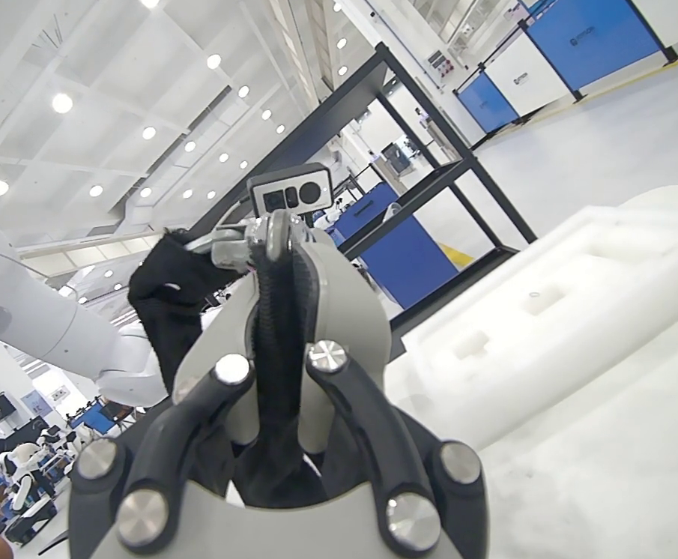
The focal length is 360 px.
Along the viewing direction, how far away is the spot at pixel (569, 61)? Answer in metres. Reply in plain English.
It's about 3.57 meters away.
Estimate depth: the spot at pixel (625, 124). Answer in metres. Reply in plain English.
It's roughly 2.58 meters from the lens.
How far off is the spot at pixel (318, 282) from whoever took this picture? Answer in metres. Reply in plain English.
It's about 0.11 meters away.
